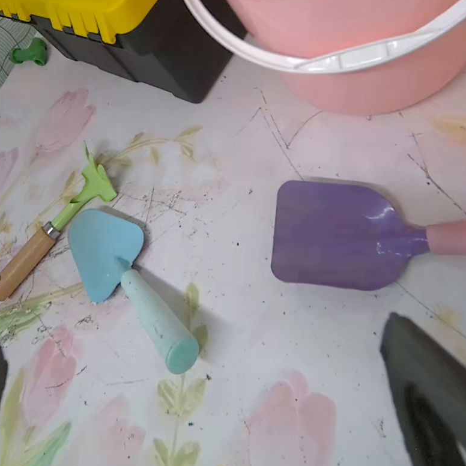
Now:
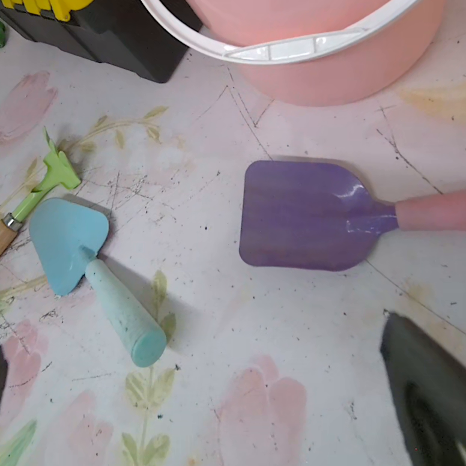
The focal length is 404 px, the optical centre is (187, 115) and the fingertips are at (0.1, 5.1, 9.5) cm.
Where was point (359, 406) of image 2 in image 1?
[388, 425]
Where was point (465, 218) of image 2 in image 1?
out of view
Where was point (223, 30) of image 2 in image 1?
[273, 42]
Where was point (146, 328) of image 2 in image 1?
[180, 336]
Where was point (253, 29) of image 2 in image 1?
[301, 43]
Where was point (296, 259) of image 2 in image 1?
[327, 278]
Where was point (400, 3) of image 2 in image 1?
[442, 26]
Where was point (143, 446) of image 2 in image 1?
[174, 452]
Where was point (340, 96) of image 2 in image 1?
[375, 116]
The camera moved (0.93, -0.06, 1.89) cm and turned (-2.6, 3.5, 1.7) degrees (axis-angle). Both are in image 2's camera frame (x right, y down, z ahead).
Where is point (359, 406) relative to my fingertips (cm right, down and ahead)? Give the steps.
In image 1: (388, 425)
Lens distortion: small, but non-square pixels can throw off triangulation
Estimated depth ≈ 22.3 cm
Right of the camera ≈ 9.5 cm
Down from the camera ≈ 15.1 cm
Offset = (right, down, depth) − fingertips = (9.5, 15.1, 22.3) − (0.1, 5.1, 9.5) = (9.4, 10.0, 12.8) cm
Is that point where the fingertips would close? no
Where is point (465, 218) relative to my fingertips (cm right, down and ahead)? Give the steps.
In image 1: out of view, so can't triangulate
Estimated depth ≈ 22.7 cm
Right of the camera ≈ 15.6 cm
Down from the camera ≈ 5.5 cm
Offset = (right, down, depth) − fingertips = (15.6, 5.5, 22.7) − (0.1, 5.1, 9.5) = (15.5, 0.4, 13.2) cm
Is that point where the fingertips would close? no
